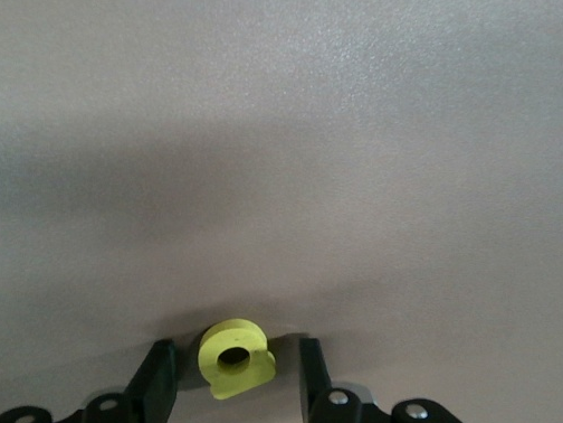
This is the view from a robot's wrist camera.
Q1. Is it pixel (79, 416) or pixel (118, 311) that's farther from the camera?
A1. pixel (118, 311)

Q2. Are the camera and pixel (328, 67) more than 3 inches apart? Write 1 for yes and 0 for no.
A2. 1

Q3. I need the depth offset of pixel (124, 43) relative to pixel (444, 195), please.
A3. -1.0 inches

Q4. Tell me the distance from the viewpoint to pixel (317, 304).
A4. 6.3 inches

